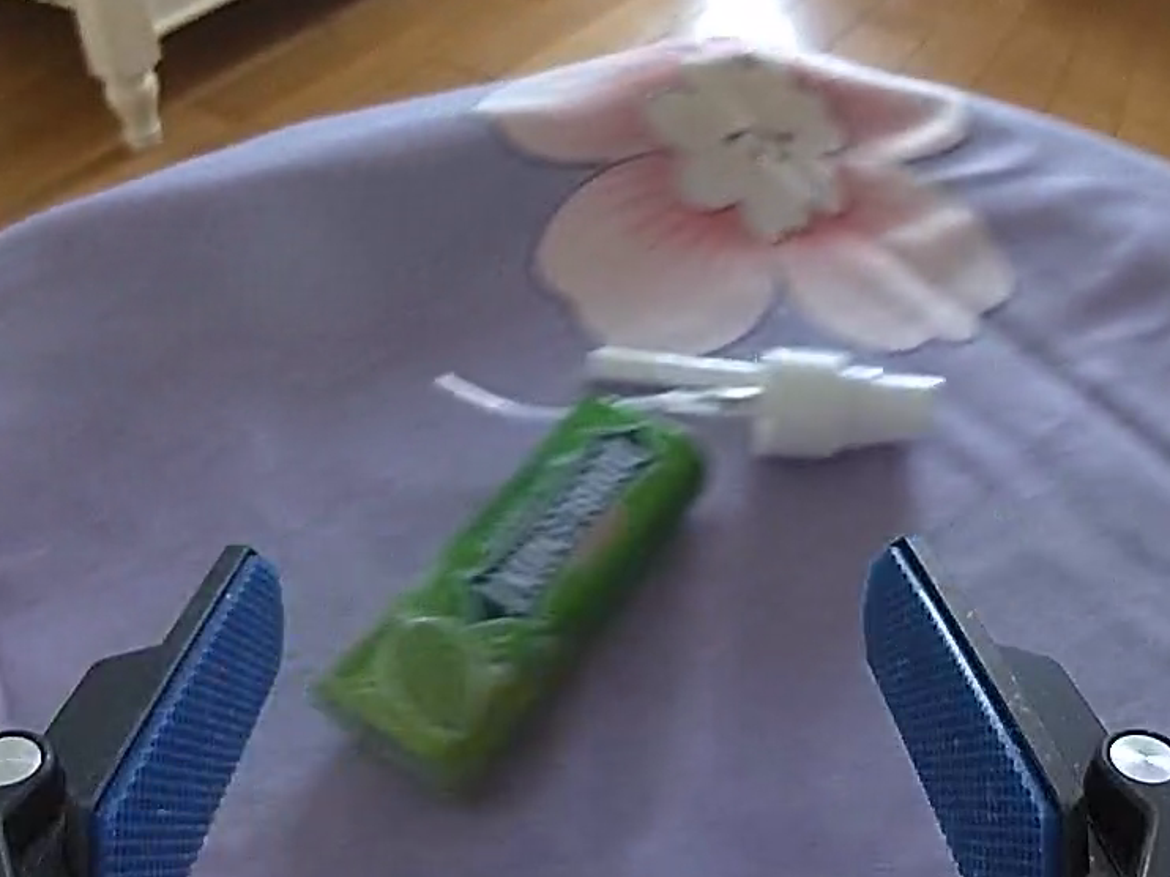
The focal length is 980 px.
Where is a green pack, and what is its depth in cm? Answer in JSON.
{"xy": [480, 641], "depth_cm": 15.4}
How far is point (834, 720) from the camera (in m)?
0.160
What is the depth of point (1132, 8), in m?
1.814
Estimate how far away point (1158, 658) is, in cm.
16.2
